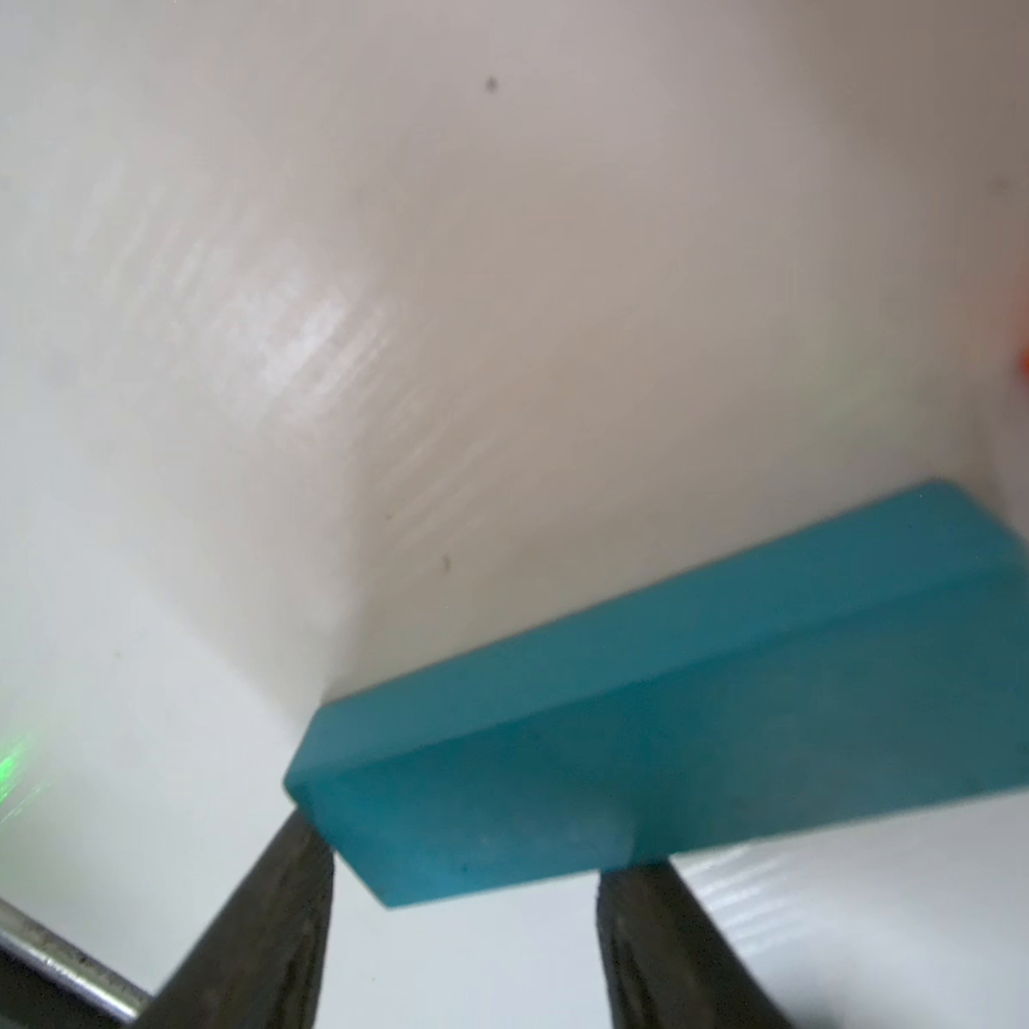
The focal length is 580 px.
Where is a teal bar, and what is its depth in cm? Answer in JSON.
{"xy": [693, 666], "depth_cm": 6.3}
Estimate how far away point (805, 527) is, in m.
0.067
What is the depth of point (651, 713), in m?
0.067
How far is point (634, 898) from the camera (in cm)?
7.6
